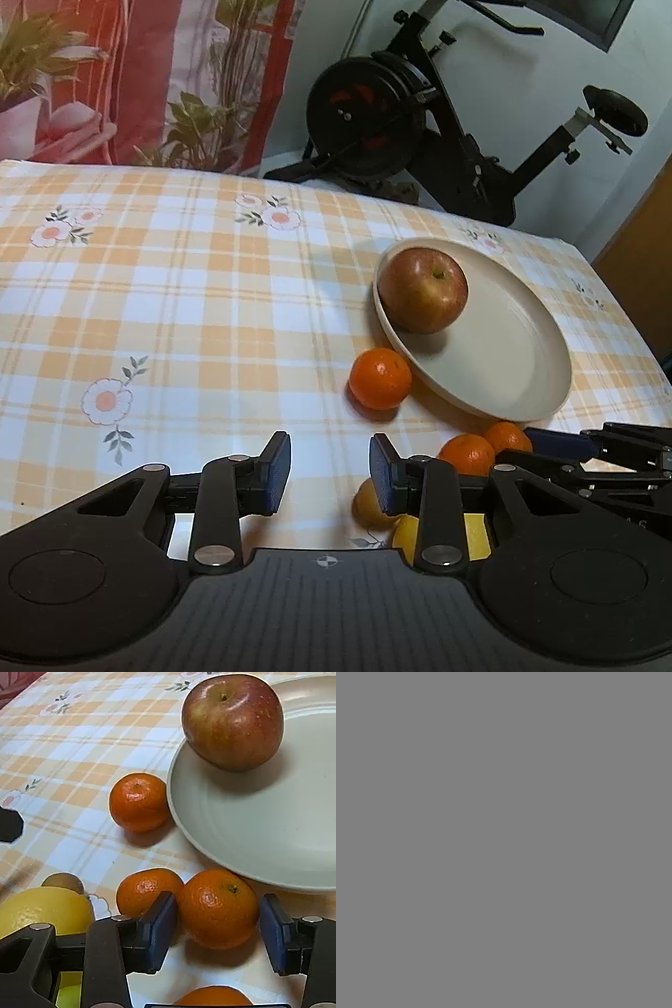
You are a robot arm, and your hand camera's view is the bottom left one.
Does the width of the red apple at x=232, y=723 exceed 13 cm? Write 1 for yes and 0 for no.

0

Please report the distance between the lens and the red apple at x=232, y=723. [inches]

8.5 in

